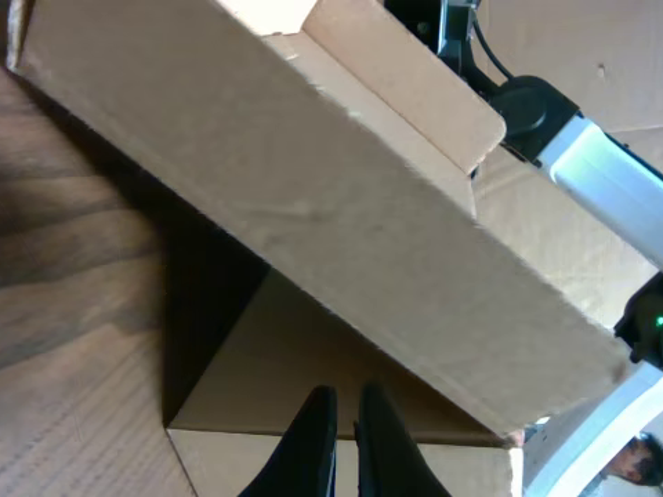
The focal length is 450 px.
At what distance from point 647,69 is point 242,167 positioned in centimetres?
94.7

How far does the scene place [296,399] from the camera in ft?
0.42

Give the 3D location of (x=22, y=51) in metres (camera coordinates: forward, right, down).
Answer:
(0.087, -0.059, -0.038)

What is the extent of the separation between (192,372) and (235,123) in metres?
0.10

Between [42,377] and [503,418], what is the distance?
4.09 inches

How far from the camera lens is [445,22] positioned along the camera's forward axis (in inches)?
12.01

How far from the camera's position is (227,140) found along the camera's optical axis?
0.08m

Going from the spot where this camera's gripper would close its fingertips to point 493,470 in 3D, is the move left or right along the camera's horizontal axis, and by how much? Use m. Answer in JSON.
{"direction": "right", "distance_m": 0.038}

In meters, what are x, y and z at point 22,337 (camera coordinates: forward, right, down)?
(0.095, -0.065, 0.019)

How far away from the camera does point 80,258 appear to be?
112 mm

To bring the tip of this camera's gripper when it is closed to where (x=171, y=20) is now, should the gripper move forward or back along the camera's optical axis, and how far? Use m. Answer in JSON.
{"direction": "back", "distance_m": 0.019}

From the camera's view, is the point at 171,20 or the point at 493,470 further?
the point at 493,470

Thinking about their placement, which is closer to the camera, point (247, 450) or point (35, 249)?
point (35, 249)

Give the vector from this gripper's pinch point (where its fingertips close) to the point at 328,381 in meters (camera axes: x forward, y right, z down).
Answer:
(0.037, -0.002, 0.005)

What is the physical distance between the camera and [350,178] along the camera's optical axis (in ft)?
0.27

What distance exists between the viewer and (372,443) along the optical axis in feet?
0.22

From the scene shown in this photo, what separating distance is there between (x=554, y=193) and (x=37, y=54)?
94.8cm

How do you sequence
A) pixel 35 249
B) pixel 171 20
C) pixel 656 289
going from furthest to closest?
pixel 656 289
pixel 35 249
pixel 171 20

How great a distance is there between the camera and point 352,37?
0.732 feet

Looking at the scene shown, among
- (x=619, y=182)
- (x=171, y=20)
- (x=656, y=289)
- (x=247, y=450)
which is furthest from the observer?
(x=656, y=289)

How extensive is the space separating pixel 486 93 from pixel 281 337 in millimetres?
304

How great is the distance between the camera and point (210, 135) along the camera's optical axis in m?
0.08

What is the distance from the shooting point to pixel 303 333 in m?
0.16

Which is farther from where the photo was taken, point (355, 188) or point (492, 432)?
point (492, 432)

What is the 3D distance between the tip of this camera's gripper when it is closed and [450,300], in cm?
3.3

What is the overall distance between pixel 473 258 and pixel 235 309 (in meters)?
0.13

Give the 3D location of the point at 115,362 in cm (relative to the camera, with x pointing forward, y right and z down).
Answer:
(12.1, -5.8, 3.1)
